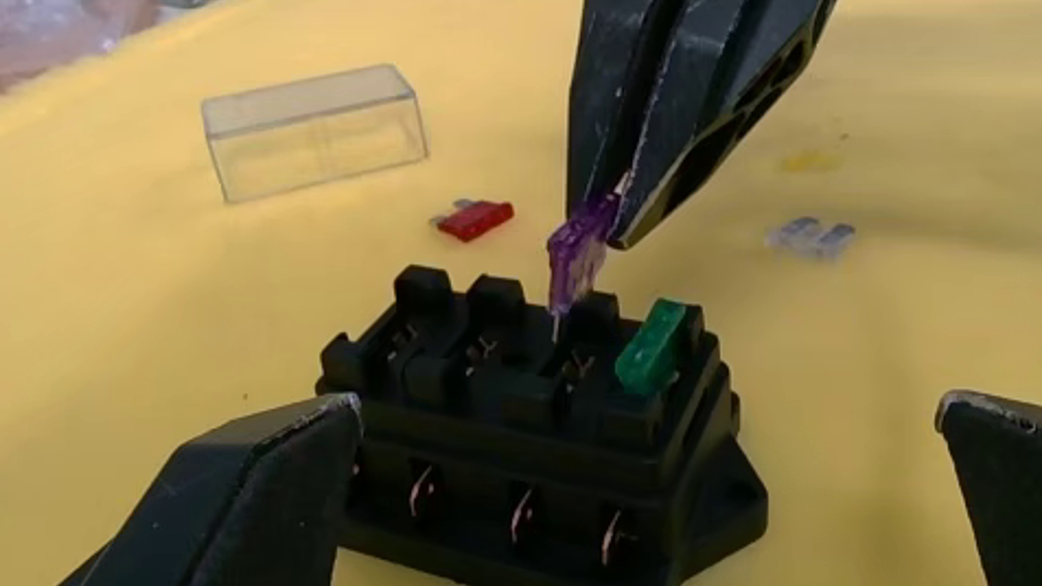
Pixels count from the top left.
(1) Suppose a robot must pull the pale grey fuse at pixel 811,232, not push it, so it lines up with the image centre. Which side of the pale grey fuse at pixel 811,232 should the gripper hold, left or right?
Solution: Left
(2) If the purple fuse at pixel 576,256 were moved slightly leftward in the frame, would it get farther from the pale grey fuse at pixel 811,232 in the image?
Solution: Yes
